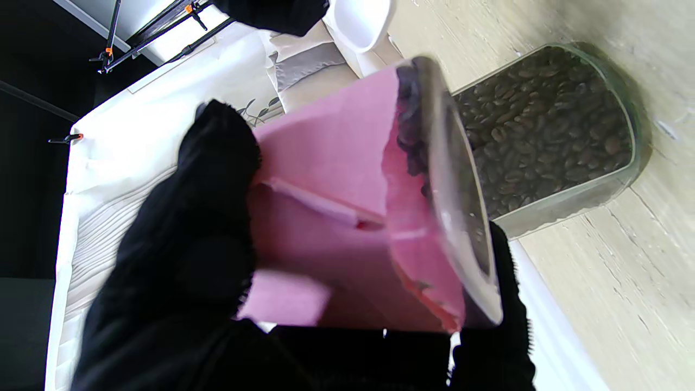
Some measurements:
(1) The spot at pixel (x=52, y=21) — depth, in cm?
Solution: 243cm.
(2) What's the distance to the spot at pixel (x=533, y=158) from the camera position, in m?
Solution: 0.17m.
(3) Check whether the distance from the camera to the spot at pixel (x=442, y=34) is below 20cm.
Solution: No.
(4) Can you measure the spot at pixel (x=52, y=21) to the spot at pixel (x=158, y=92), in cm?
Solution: 245cm.
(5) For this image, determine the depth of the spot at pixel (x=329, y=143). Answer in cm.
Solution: 8cm.
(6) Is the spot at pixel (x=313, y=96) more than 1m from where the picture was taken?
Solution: No.
